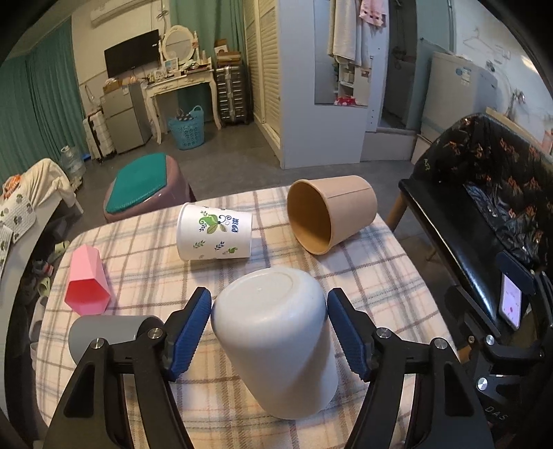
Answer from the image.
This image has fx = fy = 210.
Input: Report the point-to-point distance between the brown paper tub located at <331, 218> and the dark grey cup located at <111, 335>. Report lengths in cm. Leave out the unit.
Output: 22.7
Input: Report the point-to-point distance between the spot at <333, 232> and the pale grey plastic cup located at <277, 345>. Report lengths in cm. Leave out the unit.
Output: 14.6
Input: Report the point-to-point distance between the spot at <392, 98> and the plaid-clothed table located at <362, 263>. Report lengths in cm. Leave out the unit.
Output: 273.3
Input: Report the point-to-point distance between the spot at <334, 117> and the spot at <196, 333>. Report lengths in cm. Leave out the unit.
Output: 139.1
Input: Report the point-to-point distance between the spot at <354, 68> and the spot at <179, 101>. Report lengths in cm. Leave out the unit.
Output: 192.1
